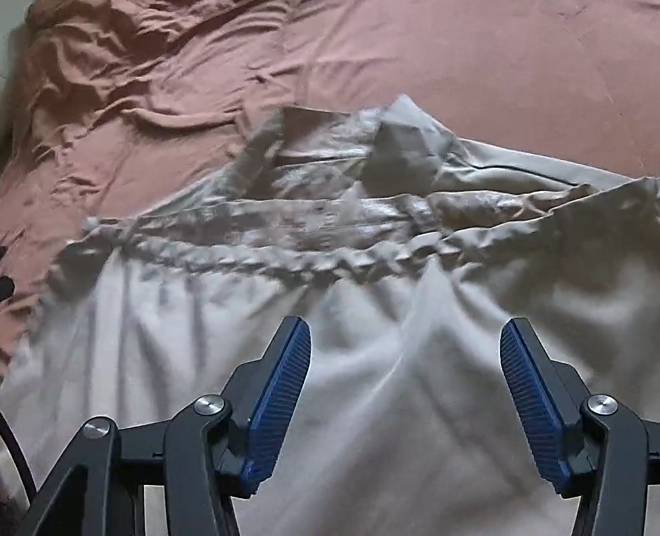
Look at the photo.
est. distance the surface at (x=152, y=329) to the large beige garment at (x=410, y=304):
22cm
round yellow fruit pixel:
No round yellow fruit visible
